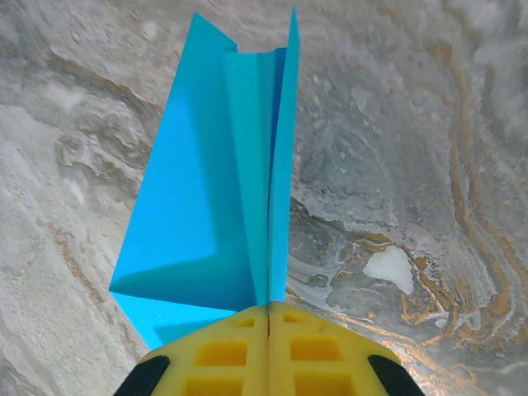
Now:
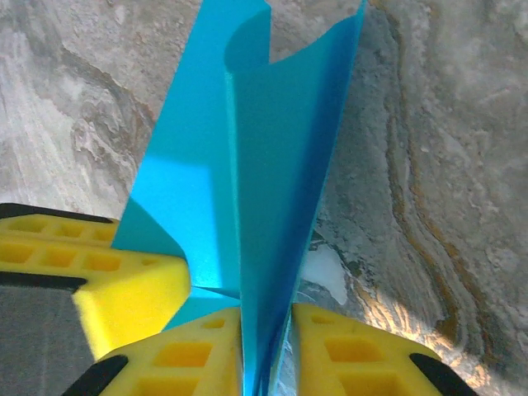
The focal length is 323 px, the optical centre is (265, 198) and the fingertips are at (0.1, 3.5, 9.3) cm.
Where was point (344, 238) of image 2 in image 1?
[411, 239]
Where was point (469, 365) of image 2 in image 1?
[517, 325]
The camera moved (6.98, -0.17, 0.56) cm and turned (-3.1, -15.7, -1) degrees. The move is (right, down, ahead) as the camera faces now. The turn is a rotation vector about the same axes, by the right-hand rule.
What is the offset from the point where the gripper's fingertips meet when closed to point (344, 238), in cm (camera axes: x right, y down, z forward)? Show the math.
Same point in image 1: (411, 239)
Lens distortion: small
With the camera's turn undone = (411, 239) rotated by (3.1, 15.7, 1) degrees = (534, 231)
Parallax in x = 534 - 344 = 190 px
Pixels from centre = 534 - 265 = 269 px
Depth = (focal length · move right - pixels from centre · move ahead) / parallax = (323 · 6.98 - 269 · 0.56) / 190 = (2254.54 - 150.64) / 190 = 2103.9 / 190 = 11.1 cm
Right of the camera = (x - centre x) · depth / focal length = (344 - 265) · 11.1 / 323 = 2.7 cm
Down from the camera = (y - centre y) · depth / focal length = (238 - 198) · 11.1 / 323 = 1.4 cm
From the fingertips = (right, down, depth) - fingertips = (2.7, 1.4, 11.1) - (0.1, 3.5, 9.3) = (2.6, -2.1, 1.8) cm
Between the fingers? no
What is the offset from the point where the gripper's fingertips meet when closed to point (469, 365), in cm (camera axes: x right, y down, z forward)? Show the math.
Same point in image 1: (517, 325)
Lens distortion: small
With the camera's turn undone = (517, 325) rotated by (3.1, 15.7, 1) degrees = (691, 349)
Parallax in x = 691 - 469 = 222 px
Pixels from centre = 691 - 265 = 426 px
Depth = (focal length · move right - pixels from centre · move ahead) / parallax = (323 · 6.98 - 426 · 0.56) / 222 = (2254.54 - 238.56) / 222 = 2015.98 / 222 = 9.1 cm
Right of the camera = (x - centre x) · depth / focal length = (469 - 265) · 9.1 / 323 = 5.7 cm
Down from the camera = (y - centre y) · depth / focal length = (365 - 198) · 9.1 / 323 = 4.7 cm
From the fingertips = (right, down, depth) - fingertips = (5.7, 4.7, 9.1) - (0.1, 3.5, 9.3) = (5.6, 1.2, -0.2) cm
Between the fingers? no
